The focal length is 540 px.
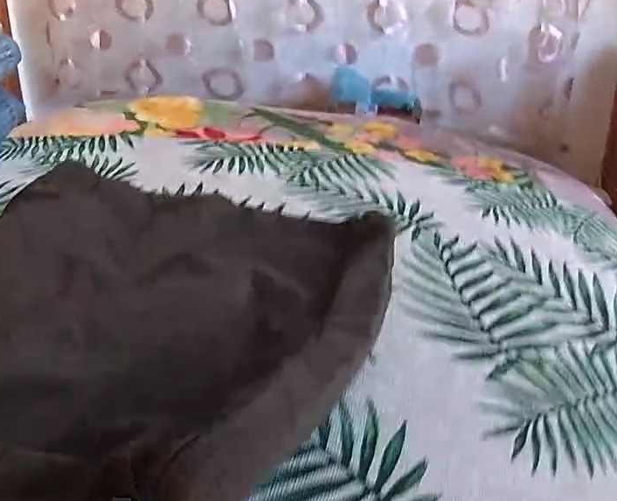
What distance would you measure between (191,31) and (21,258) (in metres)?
1.97

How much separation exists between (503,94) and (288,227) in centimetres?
191.1

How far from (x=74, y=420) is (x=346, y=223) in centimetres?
19.4

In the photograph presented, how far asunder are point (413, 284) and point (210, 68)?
1.98m

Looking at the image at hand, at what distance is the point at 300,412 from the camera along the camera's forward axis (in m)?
0.17

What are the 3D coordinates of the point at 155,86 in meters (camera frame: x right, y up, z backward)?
(-0.572, 0.688, -2.118)

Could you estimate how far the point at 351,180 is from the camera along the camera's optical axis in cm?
39.3

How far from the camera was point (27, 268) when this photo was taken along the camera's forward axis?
24.6cm

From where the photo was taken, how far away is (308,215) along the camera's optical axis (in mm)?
336

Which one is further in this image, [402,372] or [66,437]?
[402,372]

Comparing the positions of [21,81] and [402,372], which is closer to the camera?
[402,372]

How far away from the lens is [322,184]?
14.97 inches

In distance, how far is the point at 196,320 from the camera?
0.23 m

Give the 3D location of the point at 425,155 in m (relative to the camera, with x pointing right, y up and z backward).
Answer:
(0.294, 0.241, -1.329)

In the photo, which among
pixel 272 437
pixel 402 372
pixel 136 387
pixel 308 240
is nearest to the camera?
pixel 272 437

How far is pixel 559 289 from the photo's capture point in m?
0.30

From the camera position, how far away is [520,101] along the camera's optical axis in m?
1.95

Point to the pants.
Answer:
(71, 344)
